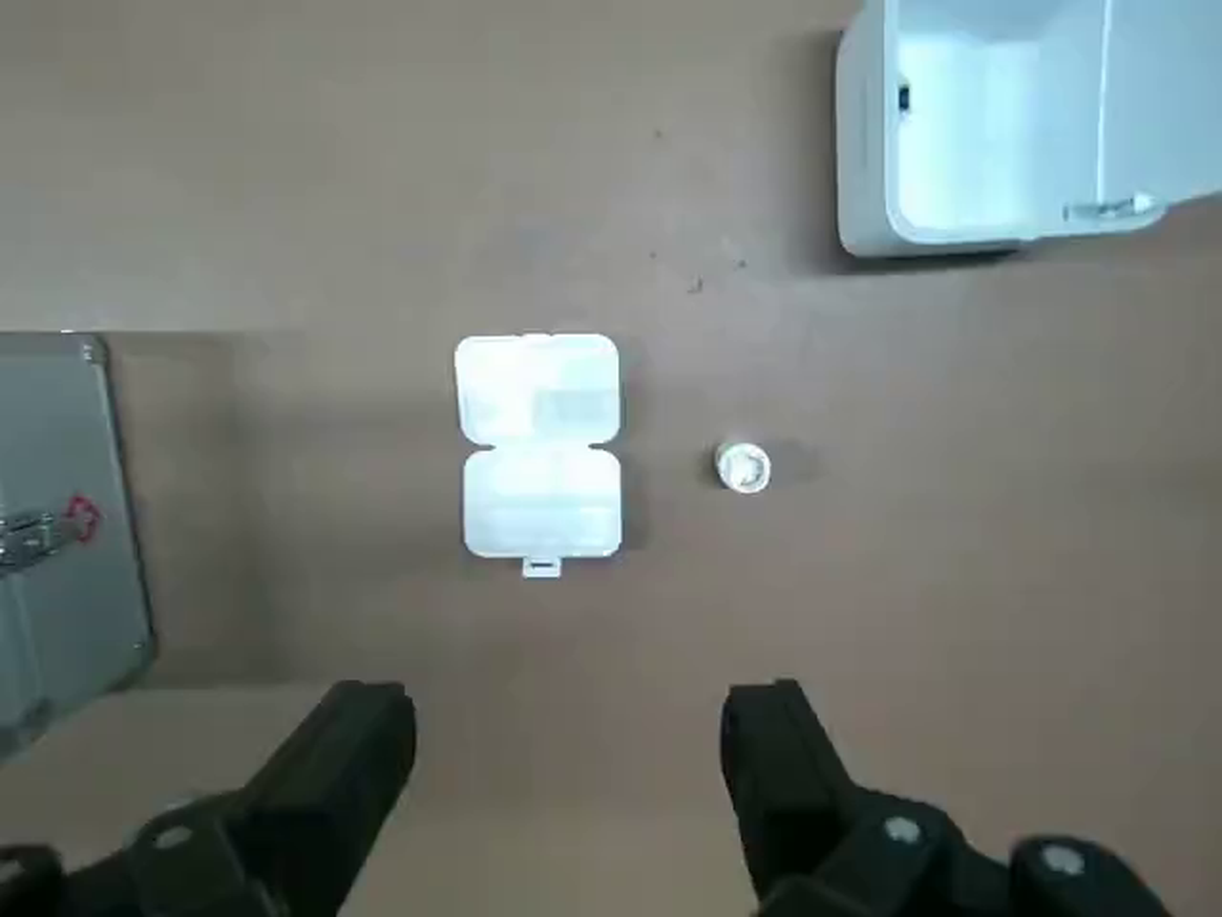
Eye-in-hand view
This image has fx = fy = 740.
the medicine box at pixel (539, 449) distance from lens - 0.515 m
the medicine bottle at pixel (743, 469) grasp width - 0.036 m
